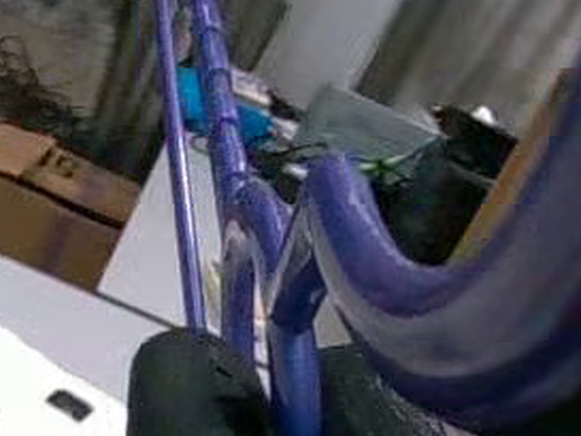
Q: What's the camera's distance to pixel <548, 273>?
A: Close to 6.3 cm.
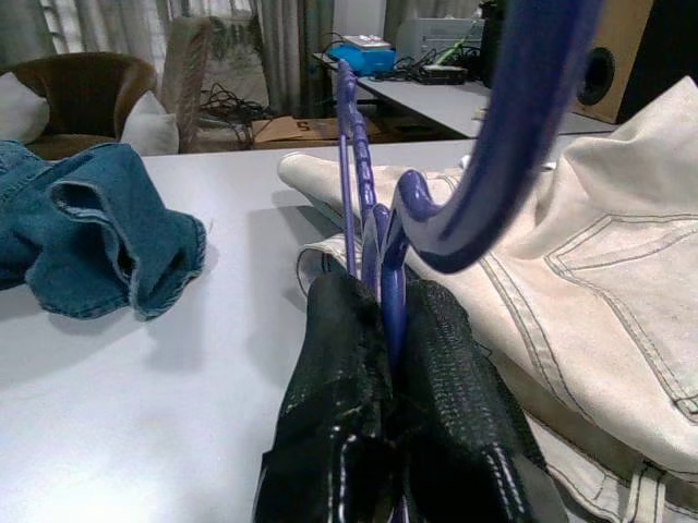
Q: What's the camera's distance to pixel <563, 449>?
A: Close to 20.6 cm.
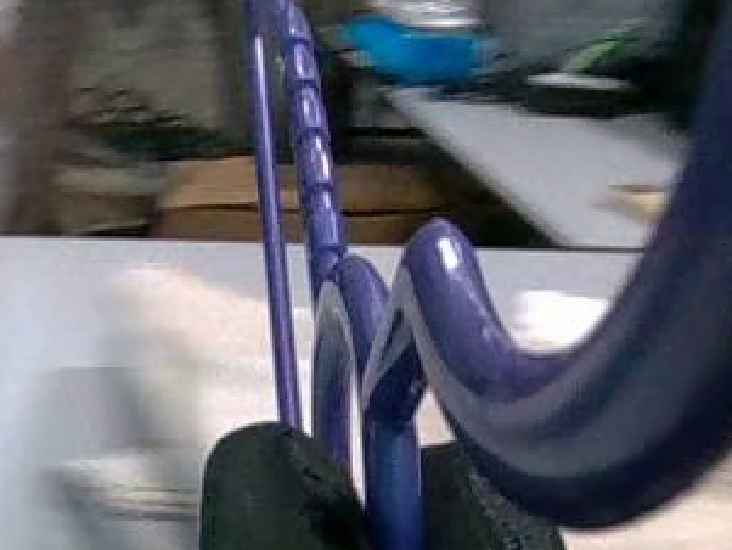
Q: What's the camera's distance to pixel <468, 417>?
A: Close to 6.7 cm.
